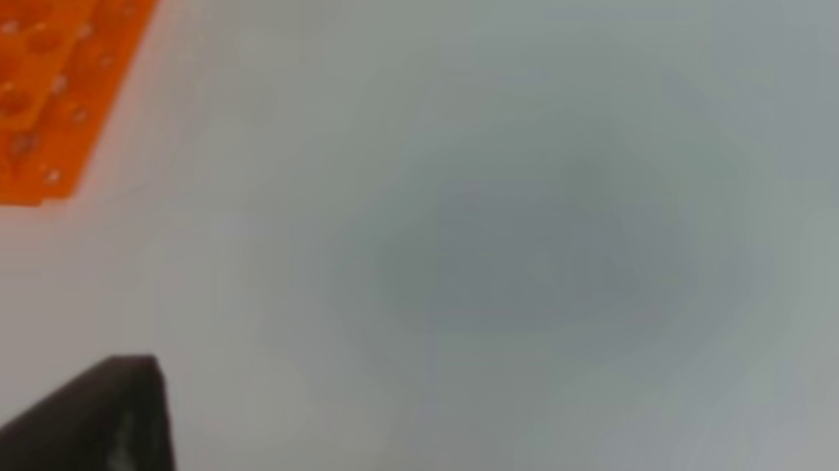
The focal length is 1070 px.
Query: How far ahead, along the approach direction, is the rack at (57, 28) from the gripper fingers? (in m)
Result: Close to 0.335 metres.
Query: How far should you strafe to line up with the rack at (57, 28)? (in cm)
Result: Roughly 19.5 centimetres to the left for the rack at (57, 28).
